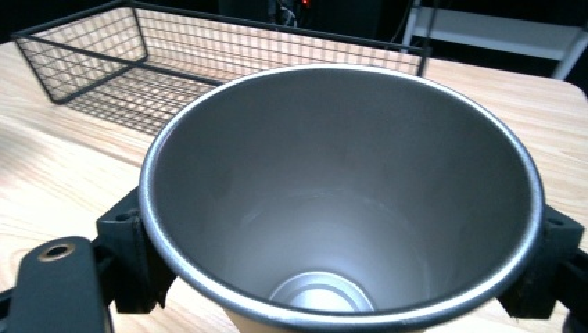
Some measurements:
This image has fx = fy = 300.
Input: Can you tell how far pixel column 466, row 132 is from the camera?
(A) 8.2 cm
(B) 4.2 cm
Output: A
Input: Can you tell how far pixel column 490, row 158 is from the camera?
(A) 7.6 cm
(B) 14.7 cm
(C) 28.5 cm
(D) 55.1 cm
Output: A
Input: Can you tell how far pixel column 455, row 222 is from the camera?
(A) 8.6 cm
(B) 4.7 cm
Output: A
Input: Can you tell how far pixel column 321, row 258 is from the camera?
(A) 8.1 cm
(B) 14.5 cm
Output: B
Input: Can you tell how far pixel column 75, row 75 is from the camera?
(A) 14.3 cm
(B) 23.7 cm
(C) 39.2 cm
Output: C
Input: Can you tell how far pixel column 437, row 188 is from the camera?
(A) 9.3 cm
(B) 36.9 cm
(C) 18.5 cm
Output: A
